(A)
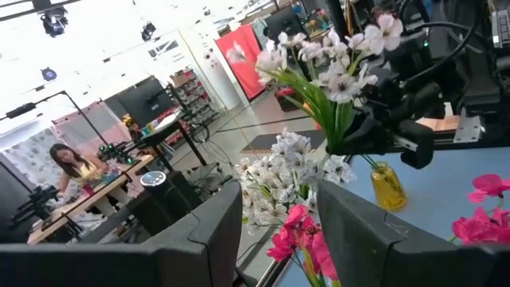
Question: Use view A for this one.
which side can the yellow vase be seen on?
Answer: right

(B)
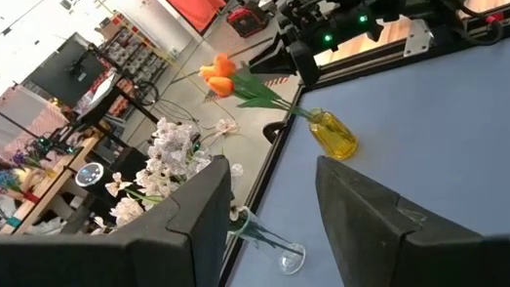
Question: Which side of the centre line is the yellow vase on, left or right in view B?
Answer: right

